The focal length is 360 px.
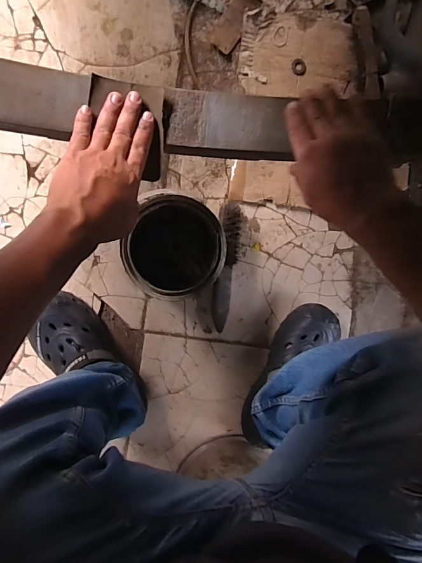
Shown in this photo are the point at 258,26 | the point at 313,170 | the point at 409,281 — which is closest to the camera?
the point at 409,281

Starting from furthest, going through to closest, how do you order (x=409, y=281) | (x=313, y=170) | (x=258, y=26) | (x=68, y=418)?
(x=258, y=26), (x=68, y=418), (x=313, y=170), (x=409, y=281)

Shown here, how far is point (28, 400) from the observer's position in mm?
379

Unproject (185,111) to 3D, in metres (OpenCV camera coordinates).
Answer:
(-0.029, -0.193, 0.408)

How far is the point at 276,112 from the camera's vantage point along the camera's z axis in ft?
1.353

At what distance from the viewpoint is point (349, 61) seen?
66.8cm

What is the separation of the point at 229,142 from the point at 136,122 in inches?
4.14

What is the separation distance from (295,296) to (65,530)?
538mm

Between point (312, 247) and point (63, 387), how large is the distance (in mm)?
507

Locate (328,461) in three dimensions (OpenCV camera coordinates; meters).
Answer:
(0.120, 0.185, 0.368)

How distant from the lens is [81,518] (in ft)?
0.893

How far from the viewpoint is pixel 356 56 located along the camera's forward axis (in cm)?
66.2

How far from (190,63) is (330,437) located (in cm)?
63.5

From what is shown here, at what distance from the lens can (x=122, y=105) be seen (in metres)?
0.386

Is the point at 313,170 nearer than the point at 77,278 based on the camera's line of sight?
Yes

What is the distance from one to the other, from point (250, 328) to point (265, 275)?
106 mm

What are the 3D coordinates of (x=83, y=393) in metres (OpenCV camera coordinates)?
(-0.162, 0.141, 0.455)

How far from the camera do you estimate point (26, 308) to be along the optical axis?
0.282m

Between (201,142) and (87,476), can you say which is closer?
(87,476)

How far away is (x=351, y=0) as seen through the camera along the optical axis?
0.655 meters

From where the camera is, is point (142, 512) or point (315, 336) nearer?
point (142, 512)

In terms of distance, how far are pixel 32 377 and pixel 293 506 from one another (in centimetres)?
49.9

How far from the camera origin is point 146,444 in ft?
2.212
